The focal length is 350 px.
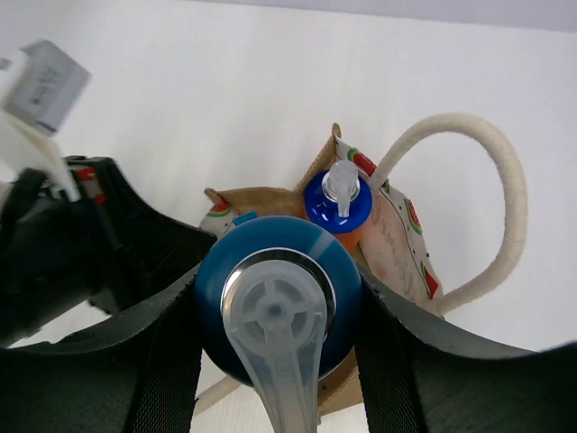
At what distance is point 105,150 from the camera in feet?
1.579

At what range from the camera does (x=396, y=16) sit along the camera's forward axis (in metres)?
0.522

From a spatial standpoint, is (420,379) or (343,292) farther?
(343,292)

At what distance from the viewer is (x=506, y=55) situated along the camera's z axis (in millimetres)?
487

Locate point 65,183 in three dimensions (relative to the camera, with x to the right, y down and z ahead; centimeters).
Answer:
(-11.0, -1.8, 17.3)

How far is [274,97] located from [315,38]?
12.0 centimetres

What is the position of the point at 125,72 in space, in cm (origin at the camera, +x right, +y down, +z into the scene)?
(-24.4, -22.0, 52.5)

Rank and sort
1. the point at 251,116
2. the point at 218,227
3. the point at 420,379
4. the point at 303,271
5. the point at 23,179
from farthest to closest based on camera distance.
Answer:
the point at 251,116 > the point at 218,227 > the point at 23,179 > the point at 303,271 > the point at 420,379

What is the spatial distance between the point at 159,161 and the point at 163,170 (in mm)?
16

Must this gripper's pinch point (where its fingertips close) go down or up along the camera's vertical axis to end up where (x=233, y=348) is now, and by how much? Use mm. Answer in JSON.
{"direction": "down", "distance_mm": 18}

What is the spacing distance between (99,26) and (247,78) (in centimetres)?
27.4

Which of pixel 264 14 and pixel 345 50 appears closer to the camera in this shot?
pixel 345 50

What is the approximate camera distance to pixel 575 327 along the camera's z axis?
1.201ft

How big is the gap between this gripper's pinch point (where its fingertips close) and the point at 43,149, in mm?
122

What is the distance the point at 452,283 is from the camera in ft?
1.279

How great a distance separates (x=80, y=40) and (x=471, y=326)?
26.93 inches

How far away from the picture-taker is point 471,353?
0.201 ft

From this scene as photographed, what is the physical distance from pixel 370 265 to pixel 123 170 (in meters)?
0.341

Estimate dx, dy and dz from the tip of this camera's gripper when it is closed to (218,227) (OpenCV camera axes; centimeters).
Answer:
(-5.3, -1.4, 13.7)

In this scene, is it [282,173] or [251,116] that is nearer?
[282,173]

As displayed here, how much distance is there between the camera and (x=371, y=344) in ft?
0.338

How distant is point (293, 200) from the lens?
0.285 meters

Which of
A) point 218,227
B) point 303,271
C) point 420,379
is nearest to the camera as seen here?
point 420,379

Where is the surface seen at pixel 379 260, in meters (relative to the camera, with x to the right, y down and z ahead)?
(0.087, 0.039, 0.339)

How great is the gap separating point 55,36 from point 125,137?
247 mm

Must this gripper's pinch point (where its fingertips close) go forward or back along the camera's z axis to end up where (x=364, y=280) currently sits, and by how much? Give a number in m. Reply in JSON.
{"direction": "back", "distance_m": 0.028}

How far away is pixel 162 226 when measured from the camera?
0.235 m
